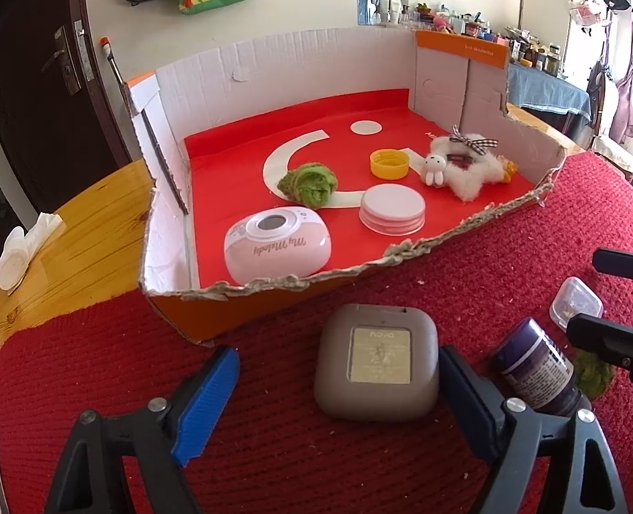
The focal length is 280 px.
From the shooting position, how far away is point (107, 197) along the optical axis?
25.7cm

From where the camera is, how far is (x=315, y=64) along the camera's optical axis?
229mm

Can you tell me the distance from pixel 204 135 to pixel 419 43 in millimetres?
249

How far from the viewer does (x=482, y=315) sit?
11.9cm

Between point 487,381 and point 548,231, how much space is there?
15.0 cm

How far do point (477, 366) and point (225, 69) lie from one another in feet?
0.954

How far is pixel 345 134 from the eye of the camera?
255 mm

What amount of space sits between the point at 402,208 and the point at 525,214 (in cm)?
11.0

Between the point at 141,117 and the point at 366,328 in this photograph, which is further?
the point at 141,117

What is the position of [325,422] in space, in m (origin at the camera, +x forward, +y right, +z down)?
(0.097, 0.003, 0.066)

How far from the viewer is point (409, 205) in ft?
0.496

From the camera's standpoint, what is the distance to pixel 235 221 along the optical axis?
7.04 inches

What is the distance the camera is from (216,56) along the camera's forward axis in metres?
0.192

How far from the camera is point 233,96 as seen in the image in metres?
0.224

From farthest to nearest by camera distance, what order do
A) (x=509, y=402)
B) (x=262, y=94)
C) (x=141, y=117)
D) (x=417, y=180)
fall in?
(x=262, y=94) → (x=417, y=180) → (x=141, y=117) → (x=509, y=402)

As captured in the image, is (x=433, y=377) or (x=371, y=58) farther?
(x=371, y=58)

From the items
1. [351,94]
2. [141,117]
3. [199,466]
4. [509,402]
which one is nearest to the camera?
[509,402]

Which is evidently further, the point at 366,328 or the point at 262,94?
the point at 262,94

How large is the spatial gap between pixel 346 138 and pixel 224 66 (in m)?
0.138

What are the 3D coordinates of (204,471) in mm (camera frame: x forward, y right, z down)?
(84, -50, 89)

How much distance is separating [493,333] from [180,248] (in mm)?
177

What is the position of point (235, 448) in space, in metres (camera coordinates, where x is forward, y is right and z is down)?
(0.092, -0.035, 0.078)

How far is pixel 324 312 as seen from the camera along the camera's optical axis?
13.1cm
